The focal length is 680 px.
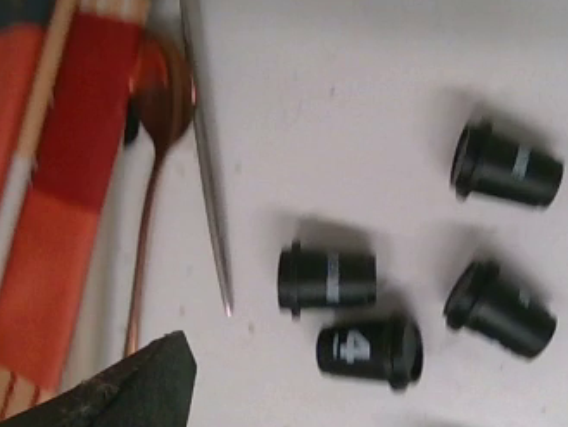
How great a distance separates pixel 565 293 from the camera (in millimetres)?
298

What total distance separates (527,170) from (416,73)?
71 millimetres

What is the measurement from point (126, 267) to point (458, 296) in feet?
0.564

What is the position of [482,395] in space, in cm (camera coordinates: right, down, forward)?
(9.4, 8.6, 31.0)

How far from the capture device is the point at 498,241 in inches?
12.02

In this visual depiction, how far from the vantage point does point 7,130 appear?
34.1 centimetres

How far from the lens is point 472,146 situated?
0.279 metres

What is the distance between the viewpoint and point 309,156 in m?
0.329

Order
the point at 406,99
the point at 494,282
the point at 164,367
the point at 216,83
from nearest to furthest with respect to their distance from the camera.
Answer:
the point at 164,367, the point at 494,282, the point at 406,99, the point at 216,83

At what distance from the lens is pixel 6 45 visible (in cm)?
34.3

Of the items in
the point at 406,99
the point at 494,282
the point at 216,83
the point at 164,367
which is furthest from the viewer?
the point at 216,83

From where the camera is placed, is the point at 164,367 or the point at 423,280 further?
the point at 423,280

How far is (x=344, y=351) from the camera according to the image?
30.1 cm

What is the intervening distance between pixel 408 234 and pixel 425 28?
96 millimetres

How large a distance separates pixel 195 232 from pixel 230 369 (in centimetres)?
7.1

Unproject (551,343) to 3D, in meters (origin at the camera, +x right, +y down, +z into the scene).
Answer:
(0.124, 0.060, 0.301)

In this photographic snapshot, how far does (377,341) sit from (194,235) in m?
0.110

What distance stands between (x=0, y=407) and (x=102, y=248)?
0.095m

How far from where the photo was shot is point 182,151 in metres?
0.346

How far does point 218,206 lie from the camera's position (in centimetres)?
34.3

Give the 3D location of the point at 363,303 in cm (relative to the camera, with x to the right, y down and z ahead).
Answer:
(3.7, 4.1, 30.6)

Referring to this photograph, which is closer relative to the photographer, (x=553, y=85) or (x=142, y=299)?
(x=553, y=85)

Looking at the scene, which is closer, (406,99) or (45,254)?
(406,99)
